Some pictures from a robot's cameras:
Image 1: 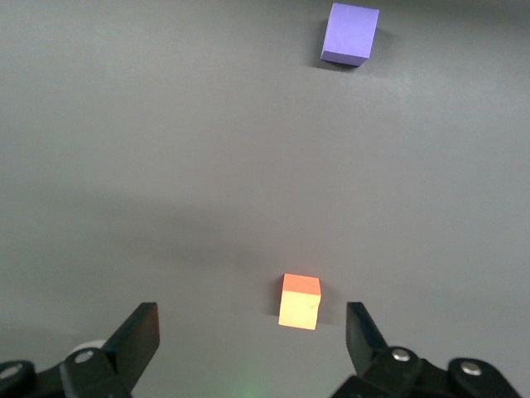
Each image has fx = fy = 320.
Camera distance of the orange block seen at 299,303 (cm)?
about 50.2 cm

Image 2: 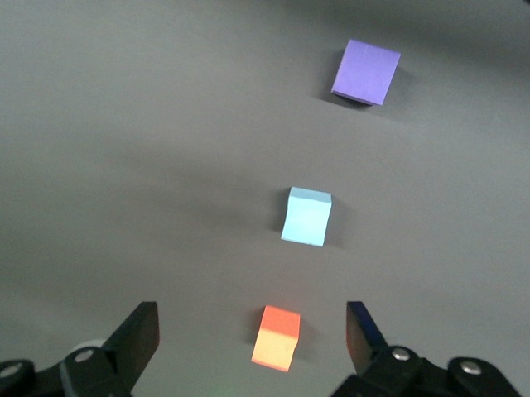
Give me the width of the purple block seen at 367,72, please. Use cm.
about 6.5 cm

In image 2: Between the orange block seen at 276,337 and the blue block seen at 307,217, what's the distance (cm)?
about 19.5 cm

